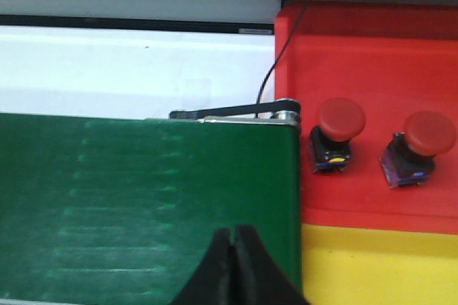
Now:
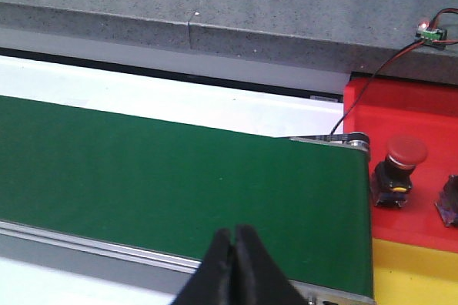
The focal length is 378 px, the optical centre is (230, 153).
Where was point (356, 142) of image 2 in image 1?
[284, 114]
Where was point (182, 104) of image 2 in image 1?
[82, 63]
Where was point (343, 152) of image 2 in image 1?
[269, 131]
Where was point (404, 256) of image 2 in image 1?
[343, 238]
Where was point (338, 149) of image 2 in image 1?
[263, 127]
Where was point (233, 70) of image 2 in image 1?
[138, 8]
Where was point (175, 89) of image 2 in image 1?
[71, 42]
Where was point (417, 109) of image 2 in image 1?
[362, 34]
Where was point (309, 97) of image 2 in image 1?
[237, 31]
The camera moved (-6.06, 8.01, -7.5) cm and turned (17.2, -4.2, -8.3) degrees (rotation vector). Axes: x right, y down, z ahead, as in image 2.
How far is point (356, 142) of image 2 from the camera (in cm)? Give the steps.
Match in image 1: (284, 114)
Lens distortion: small
Corrected for the turn = (284, 114) rotated by (-17.2, 4.2, 8.3) degrees = (311, 239)
Disparity in y = 239 - 142 = 97 px
Pixels from centre = 239 - 153 = 86 px
Depth = (focal length * move down - pixels from centre * move ahead) / disparity = (378 * 8.01 - 86 * (-7.5)) / 97 = (3027.78 - (-645)) / 97 = 3672.78 / 97 = 37.9 cm
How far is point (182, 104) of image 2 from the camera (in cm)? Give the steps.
Match in image 1: (82, 63)
Lens distortion: small
Corrected for the turn = (82, 63) rotated by (-17.2, 4.2, 8.3) degrees = (123, 161)
Disparity in x = 123 - 182 = -59 px
Pixels from centre = 123 - 230 = -107 px
Depth = (focal length * move right - pixels from centre * move ahead) / disparity = (378 * (-6.06) - (-107) * (-7.5)) / (-59) = (-2290.68 - 802.5) / (-59) = -3093.18 / (-59) = 52.4 cm
